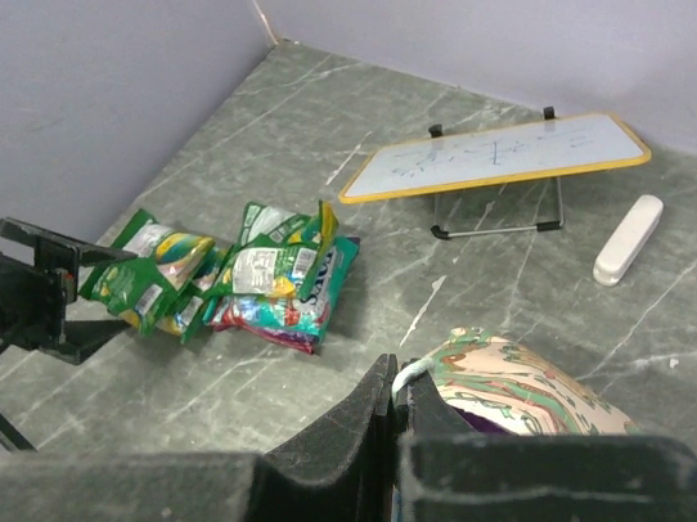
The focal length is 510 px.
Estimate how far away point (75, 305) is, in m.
0.697
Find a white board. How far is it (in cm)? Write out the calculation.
Location: (589, 142)
Opposite edges: (353, 176), (636, 136)
Span in the image = √((636 - 353)² + (176 - 136)²) = 286 px
Physical span ≈ 29.9 cm
Distance from the camera = focal length · physical span / span in the image = 510 · 29.9 / 286 = 53.3 cm
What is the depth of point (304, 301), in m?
0.546
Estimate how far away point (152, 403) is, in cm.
60.3
